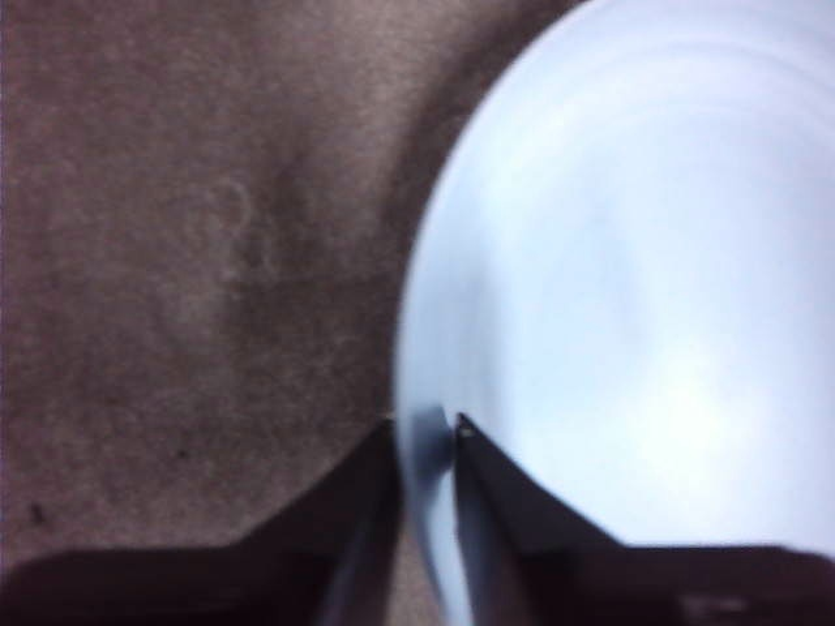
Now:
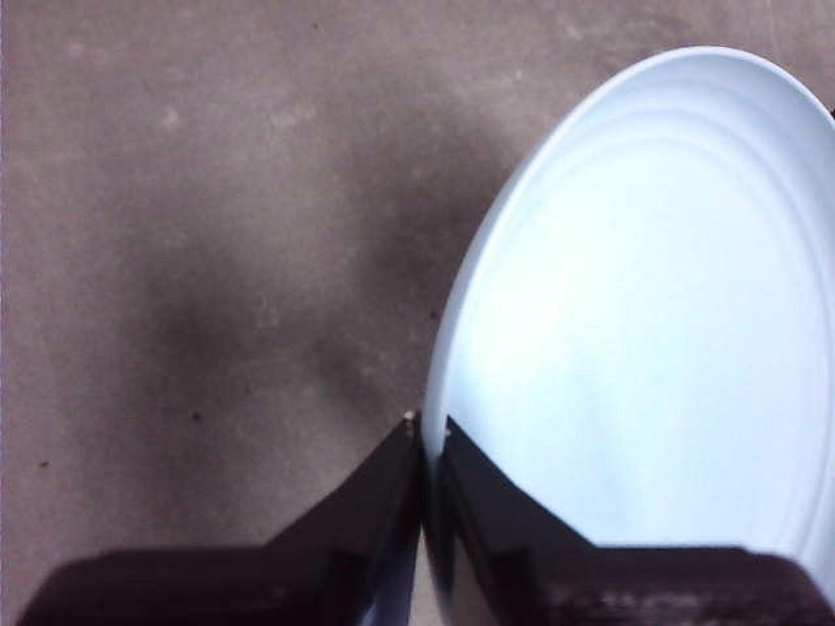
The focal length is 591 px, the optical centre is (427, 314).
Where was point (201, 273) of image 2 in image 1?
[82, 93]
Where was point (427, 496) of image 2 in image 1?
on the gripper
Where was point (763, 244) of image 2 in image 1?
out of view
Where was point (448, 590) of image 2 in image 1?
on the gripper
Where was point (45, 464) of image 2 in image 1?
out of view
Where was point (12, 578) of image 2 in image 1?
out of view
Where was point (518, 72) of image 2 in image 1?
out of view
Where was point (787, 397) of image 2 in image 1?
out of view
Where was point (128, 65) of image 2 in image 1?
out of view
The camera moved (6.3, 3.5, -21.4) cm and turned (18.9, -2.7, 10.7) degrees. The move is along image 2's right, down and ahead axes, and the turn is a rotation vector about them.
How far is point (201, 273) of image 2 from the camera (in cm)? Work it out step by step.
Match in image 1: (82, 93)
Lens distortion: small
Corrected for the turn = (82, 93) rotated by (-18.9, 2.7, -10.7) degrees = (118, 358)
Disparity in y = 358 - 273 = 85 px
Pixels from centre = 358 - 314 = 44 px
Depth = (focal length × move down - pixels from centre × move ahead) / disparity = (591 × 3.5 - 44 × (-21.4)) / 85 = (2068.5 - (-941.6)) / 85 = 3010.1 / 85 = 35.4 cm
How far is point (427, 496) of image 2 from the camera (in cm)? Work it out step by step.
Match in image 1: it moves with the camera, so can't triangulate
Depth ≈ 12.2 cm
